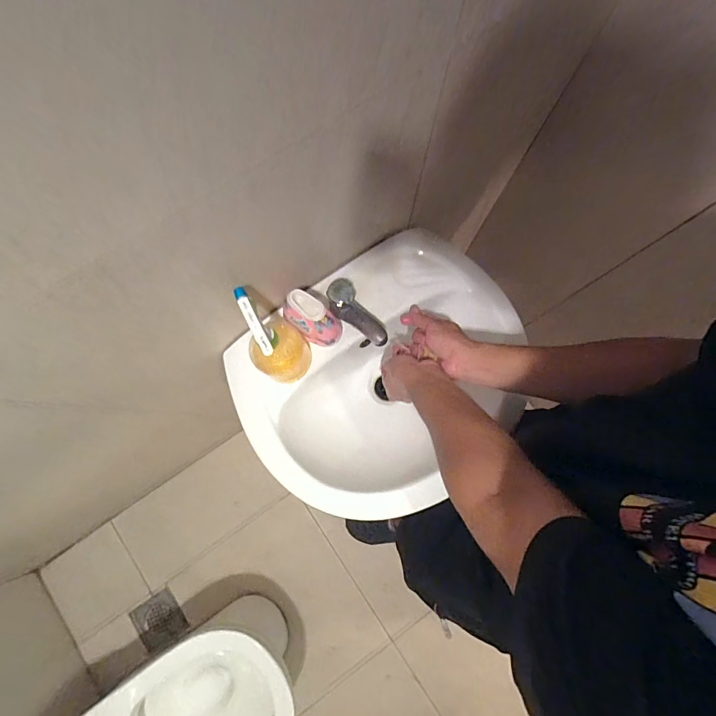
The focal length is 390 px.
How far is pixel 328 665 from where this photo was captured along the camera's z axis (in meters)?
1.383

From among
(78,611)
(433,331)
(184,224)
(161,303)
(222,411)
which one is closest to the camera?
(184,224)

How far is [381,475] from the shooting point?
2.337 feet

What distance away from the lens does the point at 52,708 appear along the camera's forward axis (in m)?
1.172

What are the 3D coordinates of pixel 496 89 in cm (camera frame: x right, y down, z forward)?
(23.3, -45.0, 65.4)

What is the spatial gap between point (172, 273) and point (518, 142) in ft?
2.512

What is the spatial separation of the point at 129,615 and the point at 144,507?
0.357m

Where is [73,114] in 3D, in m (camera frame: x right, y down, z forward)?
(-0.179, -0.153, 0.246)

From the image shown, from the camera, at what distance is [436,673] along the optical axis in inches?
52.58

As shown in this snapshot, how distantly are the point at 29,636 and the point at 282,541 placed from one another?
0.808 metres

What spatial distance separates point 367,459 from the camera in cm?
72.7

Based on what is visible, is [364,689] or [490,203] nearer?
[490,203]

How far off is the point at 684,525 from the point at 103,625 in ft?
5.738

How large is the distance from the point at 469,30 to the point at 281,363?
19.91 inches

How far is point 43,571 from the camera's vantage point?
1320 mm

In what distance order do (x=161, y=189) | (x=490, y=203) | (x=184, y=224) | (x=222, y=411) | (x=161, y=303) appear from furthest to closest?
(x=490, y=203), (x=222, y=411), (x=161, y=303), (x=184, y=224), (x=161, y=189)

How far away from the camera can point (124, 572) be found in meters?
1.393

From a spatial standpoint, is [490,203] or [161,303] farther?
[490,203]

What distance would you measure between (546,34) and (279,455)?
0.741 m

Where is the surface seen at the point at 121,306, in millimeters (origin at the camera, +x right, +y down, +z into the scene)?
(-258, -56, 425)

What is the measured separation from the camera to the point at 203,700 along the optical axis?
1.107 m

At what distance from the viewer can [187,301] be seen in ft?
1.671

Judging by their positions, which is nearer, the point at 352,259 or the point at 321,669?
the point at 352,259
